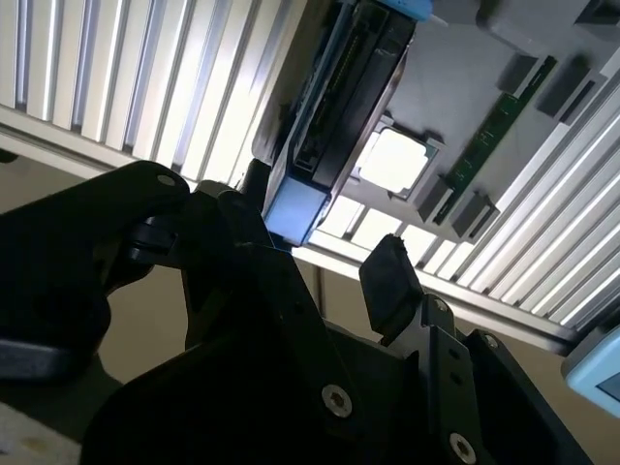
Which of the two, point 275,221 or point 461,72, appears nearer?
point 275,221

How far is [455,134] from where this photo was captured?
0.962 ft

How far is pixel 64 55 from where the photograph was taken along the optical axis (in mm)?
284

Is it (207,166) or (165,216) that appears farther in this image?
(207,166)

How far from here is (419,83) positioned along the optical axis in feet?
0.904

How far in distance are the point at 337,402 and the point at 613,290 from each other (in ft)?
1.435

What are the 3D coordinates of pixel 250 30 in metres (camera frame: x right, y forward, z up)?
(-0.041, 0.272, 0.143)

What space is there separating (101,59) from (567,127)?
36.1 cm

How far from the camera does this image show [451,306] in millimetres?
400

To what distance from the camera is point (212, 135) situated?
1.033 ft

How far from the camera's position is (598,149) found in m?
0.305

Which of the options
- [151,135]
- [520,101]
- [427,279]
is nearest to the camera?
[520,101]

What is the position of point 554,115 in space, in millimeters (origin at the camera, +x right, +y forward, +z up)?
(173, 267, 81)

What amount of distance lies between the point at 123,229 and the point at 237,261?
0.026m

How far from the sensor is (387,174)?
0.305 meters

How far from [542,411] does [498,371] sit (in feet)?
0.044

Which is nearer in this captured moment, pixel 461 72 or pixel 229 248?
pixel 229 248

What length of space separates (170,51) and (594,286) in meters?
0.442

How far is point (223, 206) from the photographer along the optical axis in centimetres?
10.8

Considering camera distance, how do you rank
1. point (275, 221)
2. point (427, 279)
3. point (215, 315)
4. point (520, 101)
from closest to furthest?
point (215, 315) → point (275, 221) → point (520, 101) → point (427, 279)

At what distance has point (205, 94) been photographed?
29.7 cm

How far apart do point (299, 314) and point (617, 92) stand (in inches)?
12.92

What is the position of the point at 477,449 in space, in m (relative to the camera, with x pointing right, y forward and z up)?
(0.031, 0.069, -0.040)
